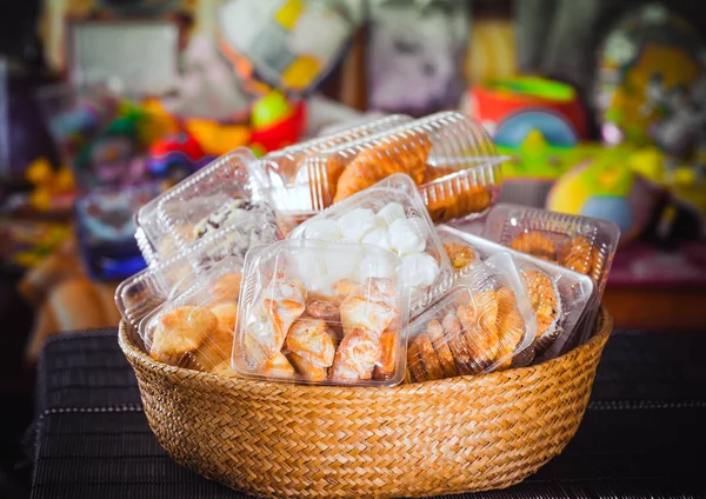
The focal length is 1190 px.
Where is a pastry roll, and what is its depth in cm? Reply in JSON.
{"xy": [357, 356], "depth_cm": 90.2}
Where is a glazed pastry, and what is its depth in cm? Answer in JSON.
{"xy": [385, 164], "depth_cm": 108.0}
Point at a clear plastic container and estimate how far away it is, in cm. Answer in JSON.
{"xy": [414, 154], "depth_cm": 110.7}
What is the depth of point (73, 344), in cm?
123.0
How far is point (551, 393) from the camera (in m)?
0.948
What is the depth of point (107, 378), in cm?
114.8
